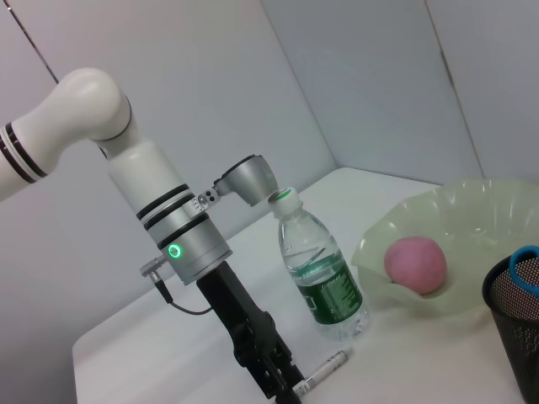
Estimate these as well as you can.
[request] Quick check: is the bottle less than 3 inches wide? Yes or no?
[reply] yes
[request] Against the bottle, is the fruit plate at (x=480, y=219) positioned right or left in this shot?
[reply] right
